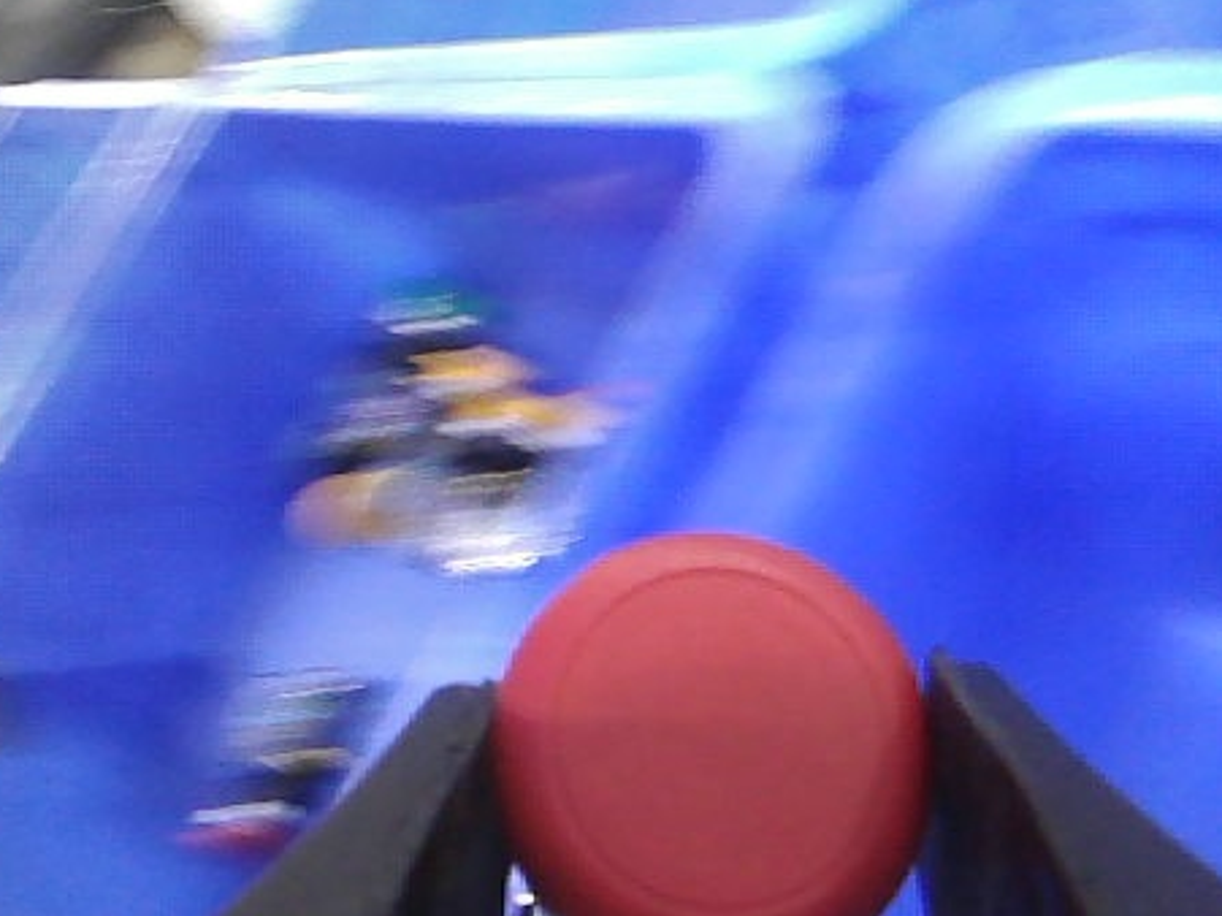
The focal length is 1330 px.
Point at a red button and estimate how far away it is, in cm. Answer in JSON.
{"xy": [711, 714], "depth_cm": 10.5}
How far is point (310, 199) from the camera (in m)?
0.630
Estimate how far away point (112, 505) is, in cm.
63.4
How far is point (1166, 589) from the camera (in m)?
0.343
